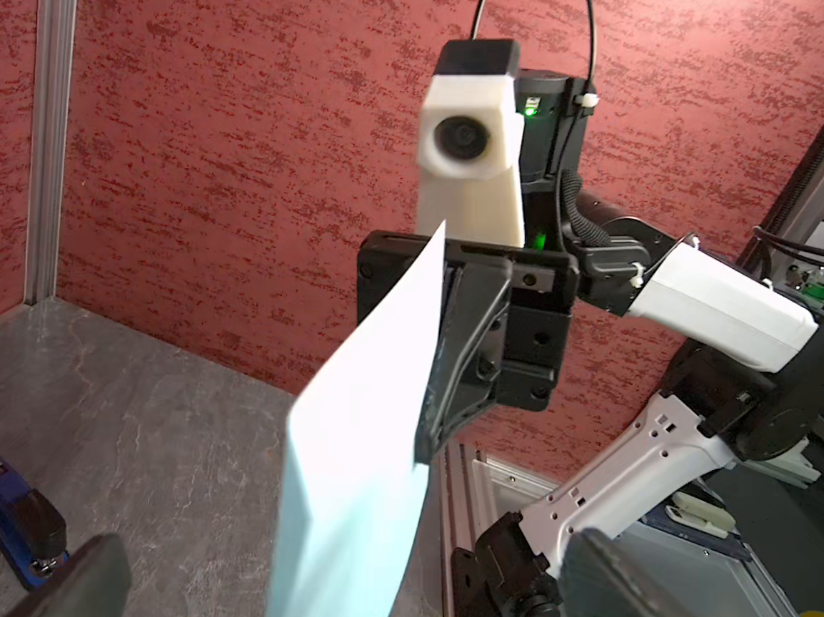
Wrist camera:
How much distance separates the camera from the paper at (352,501)? Give it in centimeters. A rough figure will do. Don't use digits. Ten centimetres.
